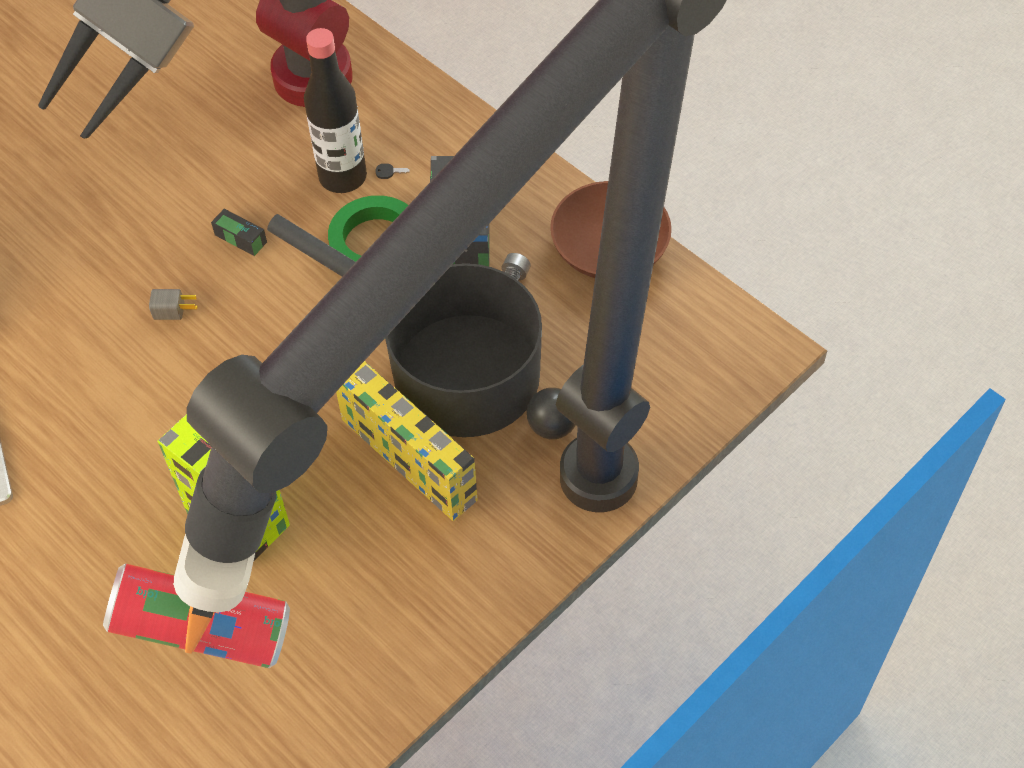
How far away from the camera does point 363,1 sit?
3194 millimetres

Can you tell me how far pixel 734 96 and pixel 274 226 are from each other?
5.034 ft

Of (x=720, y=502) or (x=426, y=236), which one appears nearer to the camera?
(x=426, y=236)

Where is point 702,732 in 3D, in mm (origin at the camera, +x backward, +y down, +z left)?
(-1475, 331, -181)

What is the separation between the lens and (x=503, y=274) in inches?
67.43

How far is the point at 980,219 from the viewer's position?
2.86 m

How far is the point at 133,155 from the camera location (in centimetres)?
194.2

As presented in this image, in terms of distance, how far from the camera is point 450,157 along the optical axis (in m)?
1.83

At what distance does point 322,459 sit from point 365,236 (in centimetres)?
31.0

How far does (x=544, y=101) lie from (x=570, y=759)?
145.8cm

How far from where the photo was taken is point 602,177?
2.93m

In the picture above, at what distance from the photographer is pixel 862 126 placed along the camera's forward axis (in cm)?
298.4

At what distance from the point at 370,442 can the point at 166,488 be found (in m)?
0.23

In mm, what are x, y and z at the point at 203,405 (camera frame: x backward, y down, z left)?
(-1017, 14, 202)

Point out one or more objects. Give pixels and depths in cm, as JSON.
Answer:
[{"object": "ball", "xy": [548, 415], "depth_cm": 166.4}, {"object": "pot", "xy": [456, 342], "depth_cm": 177.4}]

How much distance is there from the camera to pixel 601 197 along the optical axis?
1.86 metres

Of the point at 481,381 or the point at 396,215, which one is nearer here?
the point at 481,381

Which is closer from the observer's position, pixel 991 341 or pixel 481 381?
pixel 481 381
